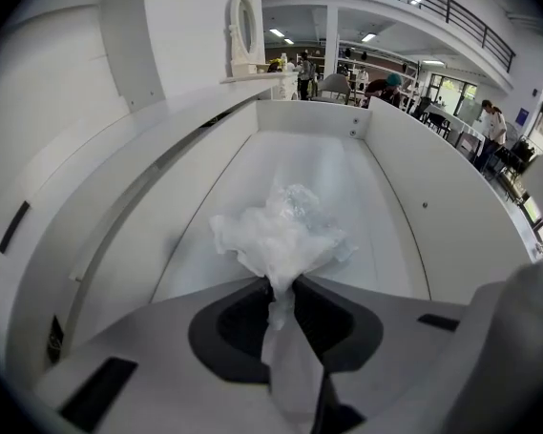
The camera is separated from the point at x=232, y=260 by 13 centimeters.
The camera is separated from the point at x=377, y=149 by 24 centimeters.
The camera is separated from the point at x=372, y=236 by 14 centimeters.
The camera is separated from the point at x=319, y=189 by 19 centimeters.
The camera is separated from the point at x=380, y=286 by 11 centimeters.
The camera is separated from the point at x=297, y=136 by 30 centimeters.
